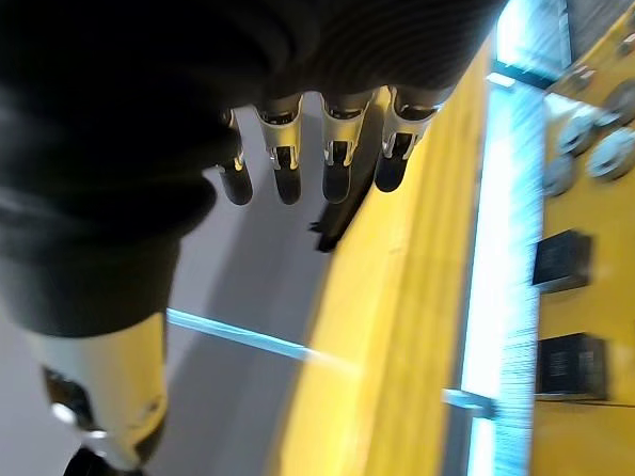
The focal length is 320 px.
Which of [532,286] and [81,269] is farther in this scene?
[532,286]

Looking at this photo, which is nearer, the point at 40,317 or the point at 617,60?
the point at 40,317

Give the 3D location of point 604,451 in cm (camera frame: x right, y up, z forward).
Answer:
(41.5, -30.9, 44.8)

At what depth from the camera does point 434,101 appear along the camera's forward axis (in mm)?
89

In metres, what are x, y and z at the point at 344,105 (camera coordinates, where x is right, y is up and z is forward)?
(0.010, 0.053, 0.131)

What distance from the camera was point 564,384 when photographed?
0.52 metres

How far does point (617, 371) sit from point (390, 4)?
64.1 cm

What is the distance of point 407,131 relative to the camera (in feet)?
0.40

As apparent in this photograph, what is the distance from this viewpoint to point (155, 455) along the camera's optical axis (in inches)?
29.18

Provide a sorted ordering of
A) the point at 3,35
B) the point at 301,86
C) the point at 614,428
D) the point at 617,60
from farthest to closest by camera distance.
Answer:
the point at 617,60 > the point at 614,428 > the point at 301,86 > the point at 3,35

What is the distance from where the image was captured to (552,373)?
54.5 centimetres

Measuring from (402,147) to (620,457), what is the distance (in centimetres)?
58.6

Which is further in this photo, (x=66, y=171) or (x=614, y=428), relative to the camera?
(x=614, y=428)

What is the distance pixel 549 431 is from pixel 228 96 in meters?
0.74

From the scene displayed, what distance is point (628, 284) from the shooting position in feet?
1.62

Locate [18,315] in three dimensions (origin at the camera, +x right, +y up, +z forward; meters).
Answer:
(-0.069, -0.018, 0.071)

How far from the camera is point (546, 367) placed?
21.92 inches

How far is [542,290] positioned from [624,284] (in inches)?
6.71

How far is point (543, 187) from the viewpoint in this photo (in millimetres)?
748

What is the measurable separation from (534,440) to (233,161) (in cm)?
71.1

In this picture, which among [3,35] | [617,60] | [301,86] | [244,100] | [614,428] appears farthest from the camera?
[617,60]

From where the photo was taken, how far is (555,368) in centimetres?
54.3
